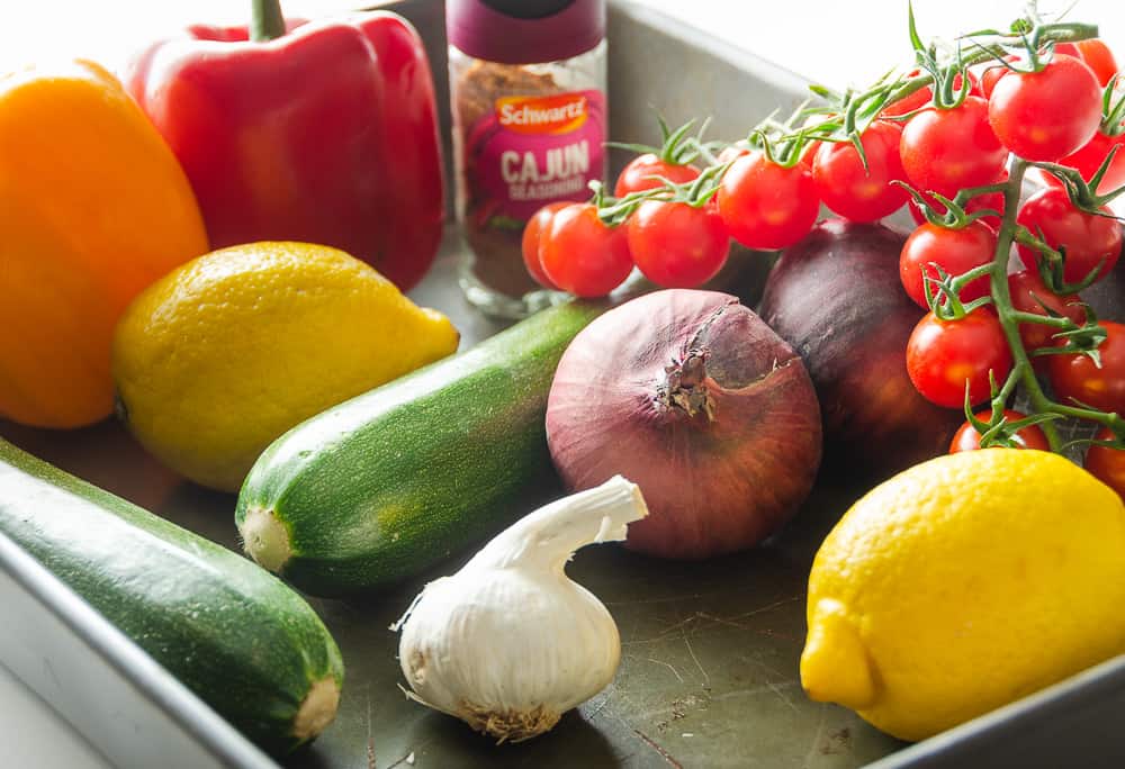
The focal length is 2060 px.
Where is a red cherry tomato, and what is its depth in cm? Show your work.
Pixel: (1046, 109)
Edge pixels: (992, 129), (1100, 88)
Size in pixels = √((1100 − 992)² + (129 − 88)²) = 116 px
Actual size ≈ 2.9 cm
Distance from the camera = focal length × actual size ÷ size in pixels = 2060 × 2.9 ÷ 116 = 51.5 cm
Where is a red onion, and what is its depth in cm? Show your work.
Pixel: (689, 419)
Edge pixels: (578, 334), (797, 505)
Size in pixels = √((797 − 578)² + (505 − 334)²) = 278 px
Actual size ≈ 7.2 cm
Distance from the camera = focal length × actual size ÷ size in pixels = 2060 × 7.2 ÷ 278 = 53.4 cm
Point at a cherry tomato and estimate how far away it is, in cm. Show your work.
Pixel: (952, 148)
Edge pixels: (902, 156), (999, 142)
Size in pixels = √((999 − 902)² + (156 − 142)²) = 98 px
Actual size ≈ 2.5 cm
Distance from the camera = focal length × actual size ÷ size in pixels = 2060 × 2.5 ÷ 98 = 52.6 cm
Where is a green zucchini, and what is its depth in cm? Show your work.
Pixel: (411, 463)
Edge pixels: (259, 561), (603, 308)
Size in pixels = √((603 − 259)² + (561 − 308)²) = 427 px
Actual size ≈ 11.5 cm
Distance from the camera = focal length × actual size ÷ size in pixels = 2060 × 11.5 ÷ 427 = 55.5 cm
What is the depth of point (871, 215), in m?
0.570
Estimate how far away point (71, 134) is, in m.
0.602
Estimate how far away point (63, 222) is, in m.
0.601
